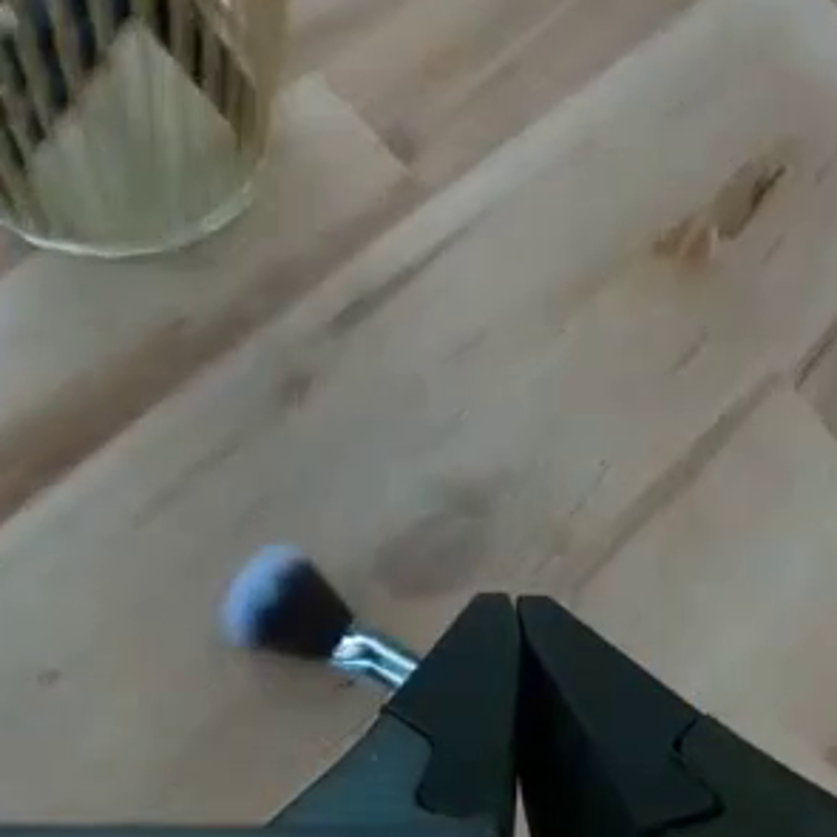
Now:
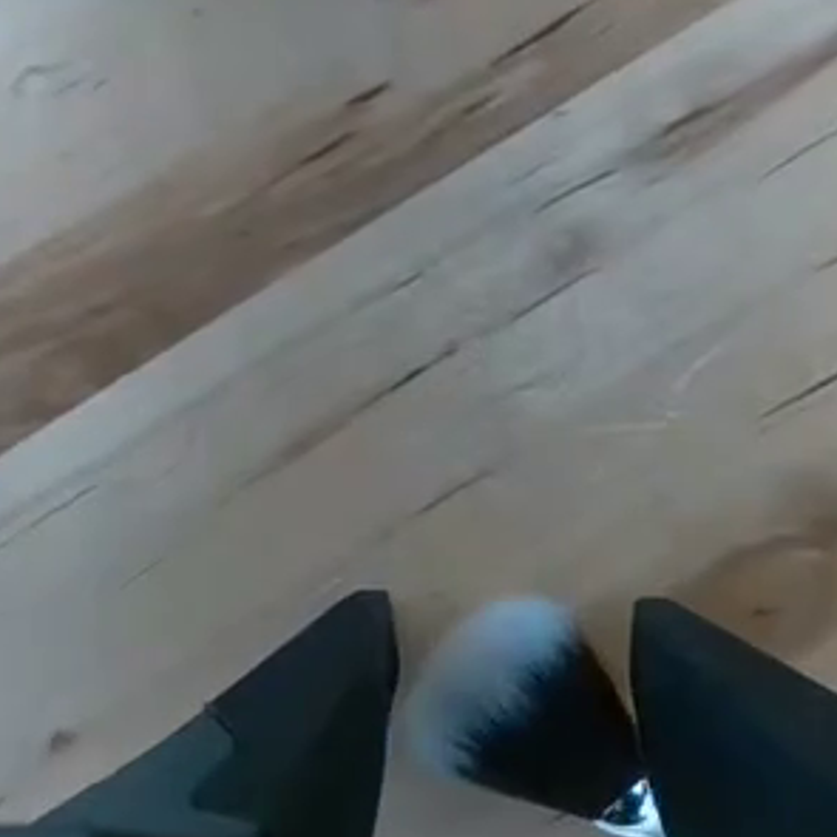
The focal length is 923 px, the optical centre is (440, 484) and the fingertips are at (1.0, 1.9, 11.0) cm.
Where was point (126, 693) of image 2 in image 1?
[83, 643]
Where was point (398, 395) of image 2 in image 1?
[211, 464]
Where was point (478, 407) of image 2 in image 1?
[254, 466]
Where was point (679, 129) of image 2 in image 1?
[346, 313]
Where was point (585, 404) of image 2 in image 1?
[315, 458]
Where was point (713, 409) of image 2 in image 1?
[386, 452]
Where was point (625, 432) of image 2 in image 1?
[337, 468]
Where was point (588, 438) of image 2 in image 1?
[320, 475]
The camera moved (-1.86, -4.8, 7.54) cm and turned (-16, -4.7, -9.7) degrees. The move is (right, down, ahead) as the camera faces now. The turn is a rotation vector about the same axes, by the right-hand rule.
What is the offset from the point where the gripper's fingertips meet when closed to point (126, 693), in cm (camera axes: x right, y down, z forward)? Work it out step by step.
In image 1: (83, 643)
Lens distortion: small
With the camera's turn undone = (83, 643) rotated by (16, 4.7, 9.7) degrees = (168, 329)
Shift in y = 329 − 693 = -364 px
Pixels from centre = 329 − 484 = -155 px
Depth = (focal length × move down − pixels from centre × move ahead) ÷ shift = (923 × (-4.8) − (-155) × 7.54) ÷ (-364) = (-4430.4 − (-1168.7)) ÷ (-364) = -3261.7 ÷ (-364) = 9.0 cm
Right of the camera = (x − centre x) × depth ÷ focal length = (126 − 440) × 9.0 ÷ 923 = -3.1 cm
Down from the camera = (y − centre y) × depth ÷ focal length = (693 − 484) × 9.0 ÷ 923 = 2.0 cm
Offset = (right, down, depth) − fingertips = (-3.1, 2.0, 9.0) − (1.0, 1.9, 11.0) = (-4.1, 0.1, -2.0) cm
If I closed now, would that point be between the fingertips? maybe
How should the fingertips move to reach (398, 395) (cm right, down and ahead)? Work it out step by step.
In image 1: (211, 464)
Lens distortion: small
With the camera's turn undone = (211, 464) rotated by (16, 4.7, 9.7) degrees = (310, 167)
Shift in y = 167 − 395 = -228 px
Pixels from centre = 167 − 484 = -317 px
Depth = (focal length × move down − pixels from centre × move ahead) ÷ shift = (923 × (-4.8) − (-317) × 7.54) ÷ (-228) = (-4430.4 − (-2390.18)) ÷ (-228) = -2040.22 ÷ (-228) = 8.9 cm
Right of the camera = (x − centre x) × depth ÷ focal length = (398 − 440) × 8.9 ÷ 923 = -0.4 cm
Down from the camera = (y − centre y) × depth ÷ focal length = (395 − 484) × 8.9 ÷ 923 = -0.9 cm
Offset = (right, down, depth) − fingertips = (-0.4, -0.9, 8.9) − (1.0, 1.9, 11.0) = (-1.4, -2.8, -2.1) cm
If I closed now, would that point be between the fingertips? no
